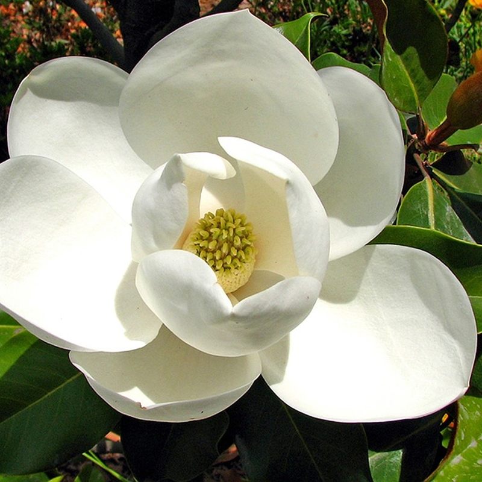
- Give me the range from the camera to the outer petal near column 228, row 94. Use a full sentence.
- Seen from the camera, the outer petal near column 228, row 94 lies at a depth of 39.1 cm.
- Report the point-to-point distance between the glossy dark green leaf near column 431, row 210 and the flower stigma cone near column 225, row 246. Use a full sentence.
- The Euclidean distance from the glossy dark green leaf near column 431, row 210 to the flower stigma cone near column 225, row 246 measures 10.6 cm.
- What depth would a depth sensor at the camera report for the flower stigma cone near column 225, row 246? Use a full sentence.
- The depth at the flower stigma cone near column 225, row 246 is 40.5 cm.
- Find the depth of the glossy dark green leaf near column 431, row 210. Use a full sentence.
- In this image, the depth of the glossy dark green leaf near column 431, row 210 is roughly 44.6 cm.
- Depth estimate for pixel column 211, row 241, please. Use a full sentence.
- The depth at pixel column 211, row 241 is 40.8 cm.
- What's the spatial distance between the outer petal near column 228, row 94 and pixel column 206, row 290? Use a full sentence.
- The straight-line distance between the outer petal near column 228, row 94 and pixel column 206, row 290 is 9.5 cm.
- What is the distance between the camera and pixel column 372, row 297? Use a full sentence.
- Measured from the camera, pixel column 372, row 297 is 39.0 cm away.
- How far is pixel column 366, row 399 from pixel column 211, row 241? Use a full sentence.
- The straight-line distance between pixel column 366, row 399 and pixel column 211, row 241 is 9.6 cm.
